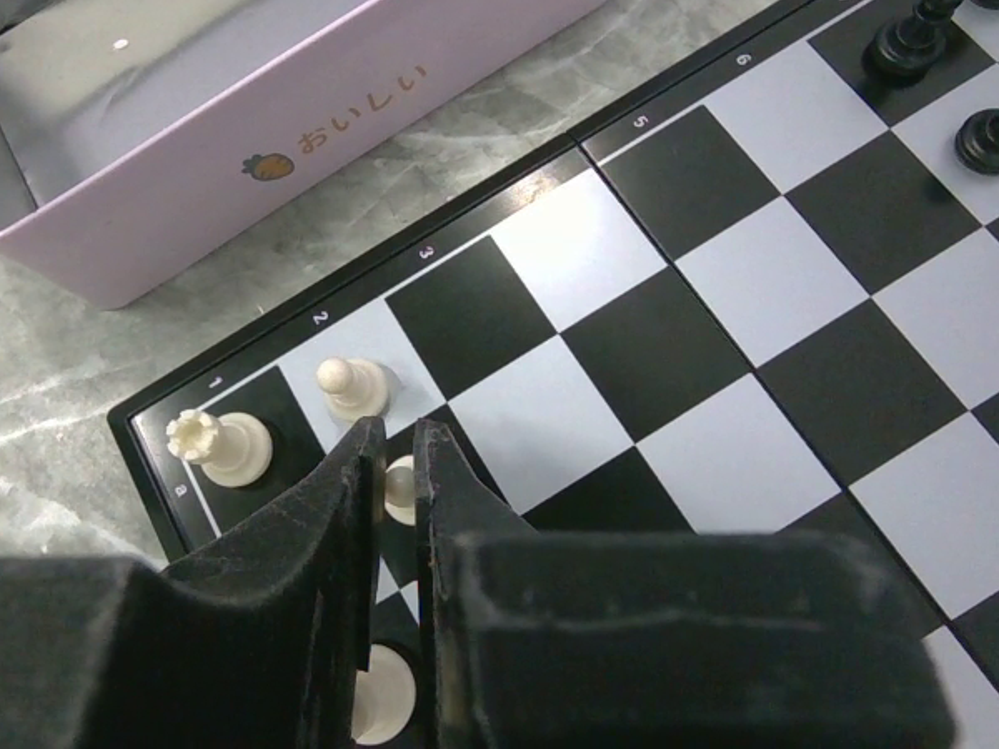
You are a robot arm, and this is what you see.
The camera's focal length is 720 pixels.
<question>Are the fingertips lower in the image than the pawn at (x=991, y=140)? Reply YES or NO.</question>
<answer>YES</answer>
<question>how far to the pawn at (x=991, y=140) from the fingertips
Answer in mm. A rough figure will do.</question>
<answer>152</answer>
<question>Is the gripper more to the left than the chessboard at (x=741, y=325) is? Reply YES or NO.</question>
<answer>YES</answer>
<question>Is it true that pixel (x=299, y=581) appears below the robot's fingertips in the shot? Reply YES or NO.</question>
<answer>YES</answer>
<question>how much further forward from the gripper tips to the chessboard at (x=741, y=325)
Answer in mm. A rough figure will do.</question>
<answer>31</answer>
